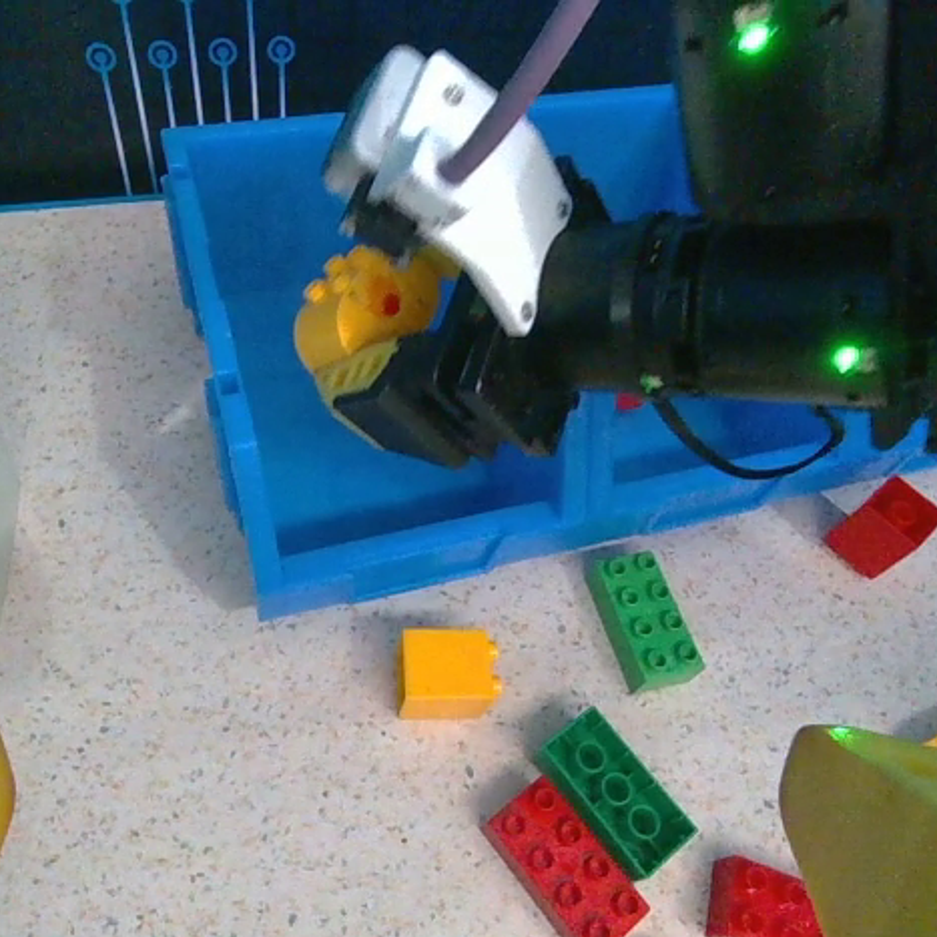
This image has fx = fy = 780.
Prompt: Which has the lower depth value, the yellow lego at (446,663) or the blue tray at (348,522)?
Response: the yellow lego

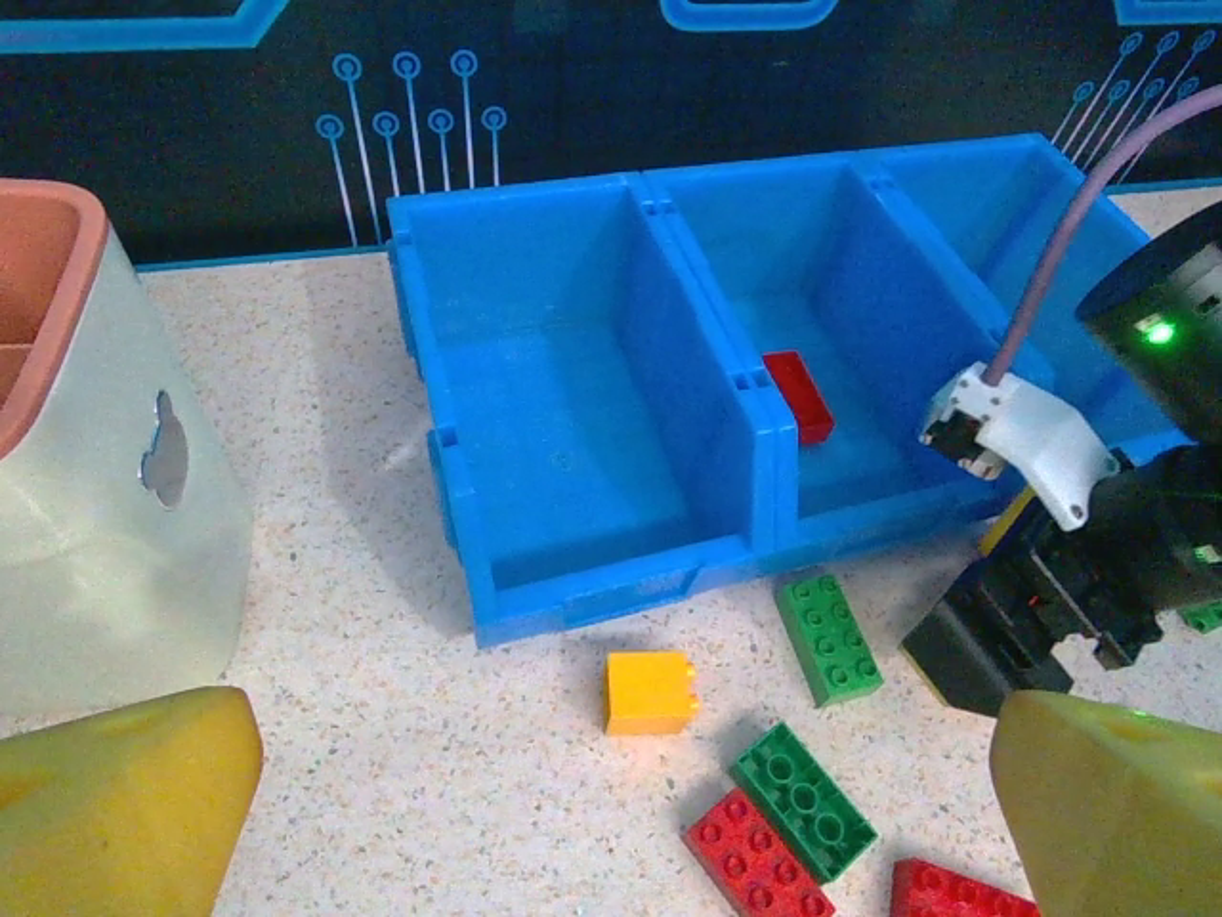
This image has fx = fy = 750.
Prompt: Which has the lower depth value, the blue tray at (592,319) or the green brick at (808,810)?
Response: the green brick

